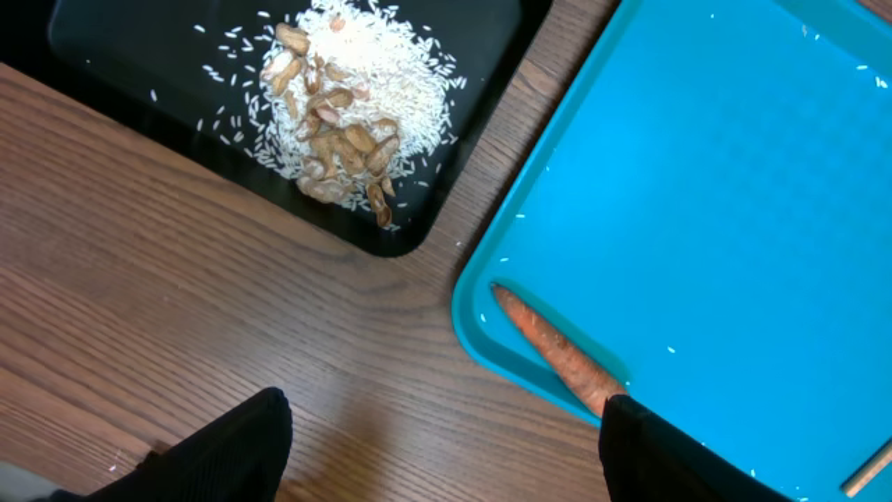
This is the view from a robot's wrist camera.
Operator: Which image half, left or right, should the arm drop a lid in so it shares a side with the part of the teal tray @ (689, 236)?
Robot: right
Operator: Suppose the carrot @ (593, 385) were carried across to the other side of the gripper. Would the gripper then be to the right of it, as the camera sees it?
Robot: yes
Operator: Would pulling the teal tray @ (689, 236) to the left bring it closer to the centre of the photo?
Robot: yes
